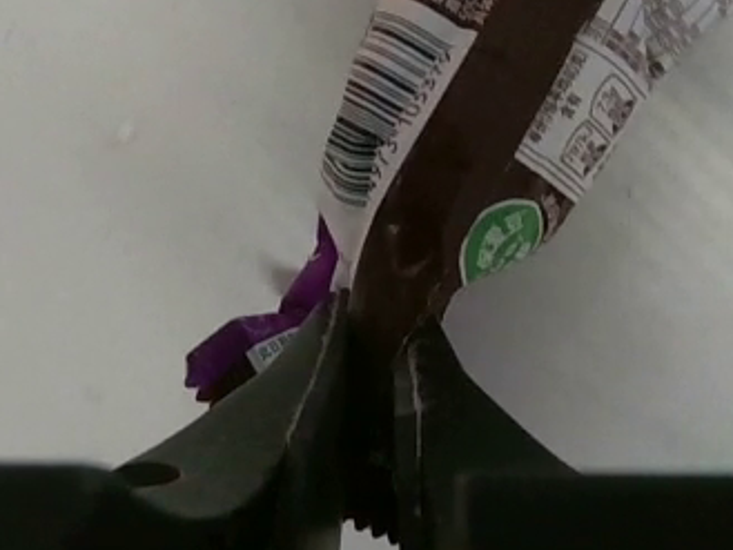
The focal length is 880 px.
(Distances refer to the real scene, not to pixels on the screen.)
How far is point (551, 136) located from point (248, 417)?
5.5 cm

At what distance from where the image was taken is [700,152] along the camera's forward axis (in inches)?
5.61

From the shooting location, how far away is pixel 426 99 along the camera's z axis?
11.6 cm

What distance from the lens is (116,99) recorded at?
160mm

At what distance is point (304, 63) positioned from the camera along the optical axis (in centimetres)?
15.2

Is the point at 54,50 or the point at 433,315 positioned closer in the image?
the point at 433,315

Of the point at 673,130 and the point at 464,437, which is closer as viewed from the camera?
the point at 464,437

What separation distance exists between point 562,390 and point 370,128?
0.067m

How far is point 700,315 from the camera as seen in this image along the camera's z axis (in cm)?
15.0

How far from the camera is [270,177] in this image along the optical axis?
0.158m

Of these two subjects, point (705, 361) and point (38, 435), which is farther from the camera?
point (38, 435)

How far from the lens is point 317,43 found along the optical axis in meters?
0.150

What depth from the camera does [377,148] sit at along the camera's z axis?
11.9 cm

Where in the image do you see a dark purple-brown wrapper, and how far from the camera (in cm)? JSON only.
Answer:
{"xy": [526, 96], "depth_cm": 11.4}

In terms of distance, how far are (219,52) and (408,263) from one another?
0.199 ft

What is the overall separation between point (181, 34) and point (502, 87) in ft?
0.222

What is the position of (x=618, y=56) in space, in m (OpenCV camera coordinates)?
(0.034, -0.030, 0.116)

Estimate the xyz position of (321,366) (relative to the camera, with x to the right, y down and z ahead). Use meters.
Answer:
(-0.005, 0.011, 0.111)
